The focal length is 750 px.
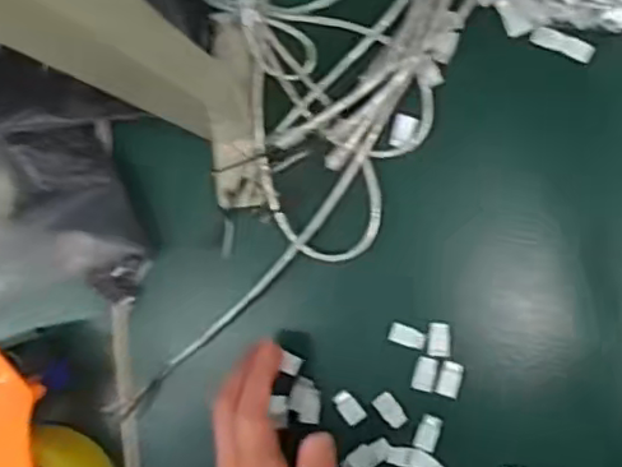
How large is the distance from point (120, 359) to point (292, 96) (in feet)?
0.67

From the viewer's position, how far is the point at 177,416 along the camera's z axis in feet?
1.68

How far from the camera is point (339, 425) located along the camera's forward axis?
48.1cm

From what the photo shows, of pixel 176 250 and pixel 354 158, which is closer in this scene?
pixel 354 158

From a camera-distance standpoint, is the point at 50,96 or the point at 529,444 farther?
the point at 529,444

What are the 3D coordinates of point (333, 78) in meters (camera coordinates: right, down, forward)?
(0.015, -0.099, 0.477)

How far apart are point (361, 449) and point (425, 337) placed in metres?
0.08

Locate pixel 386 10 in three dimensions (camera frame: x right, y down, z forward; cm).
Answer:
(4.8, -14.2, 47.0)

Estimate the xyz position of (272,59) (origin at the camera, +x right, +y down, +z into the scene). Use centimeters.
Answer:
(-2.5, -11.3, 48.4)

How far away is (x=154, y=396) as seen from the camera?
50.3 cm

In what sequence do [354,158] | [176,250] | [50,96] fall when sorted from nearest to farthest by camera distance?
[50,96] < [354,158] < [176,250]

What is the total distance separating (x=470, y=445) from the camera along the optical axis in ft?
1.55

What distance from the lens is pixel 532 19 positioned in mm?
457

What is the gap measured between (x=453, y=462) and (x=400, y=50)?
259 mm

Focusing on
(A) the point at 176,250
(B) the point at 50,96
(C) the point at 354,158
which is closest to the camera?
(B) the point at 50,96

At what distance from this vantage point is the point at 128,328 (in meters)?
0.50

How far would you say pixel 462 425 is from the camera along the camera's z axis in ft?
1.55

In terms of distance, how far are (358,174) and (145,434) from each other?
0.715 feet

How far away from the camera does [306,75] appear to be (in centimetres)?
48.9

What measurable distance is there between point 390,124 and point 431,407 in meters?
0.18

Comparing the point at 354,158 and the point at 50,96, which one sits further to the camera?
the point at 354,158

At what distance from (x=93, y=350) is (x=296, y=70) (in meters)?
0.24

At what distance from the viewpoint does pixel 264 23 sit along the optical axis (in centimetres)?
48.4
